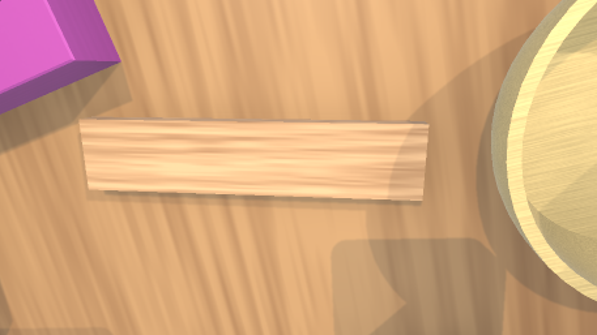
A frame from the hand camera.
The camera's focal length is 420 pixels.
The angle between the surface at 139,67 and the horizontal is 0 deg.
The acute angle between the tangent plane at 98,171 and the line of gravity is 90 deg.
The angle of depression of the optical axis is 75 deg.
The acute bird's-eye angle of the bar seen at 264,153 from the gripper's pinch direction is 1 deg.
